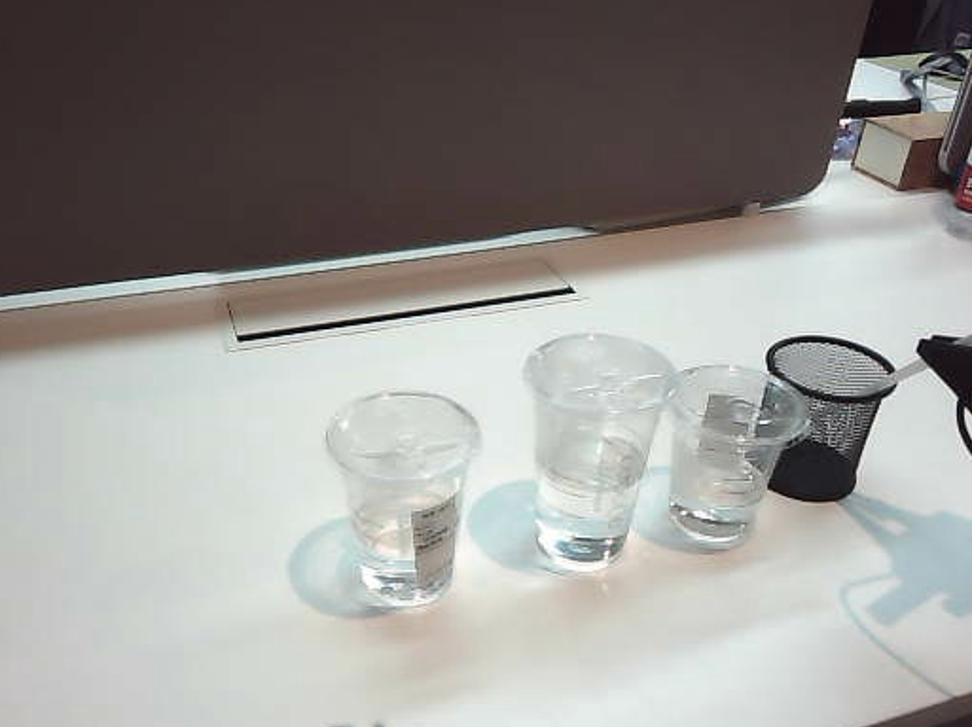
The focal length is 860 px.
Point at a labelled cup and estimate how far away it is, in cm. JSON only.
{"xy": [402, 445], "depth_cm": 52.1}
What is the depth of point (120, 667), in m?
0.535
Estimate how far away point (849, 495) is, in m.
0.676
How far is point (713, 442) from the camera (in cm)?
57.0
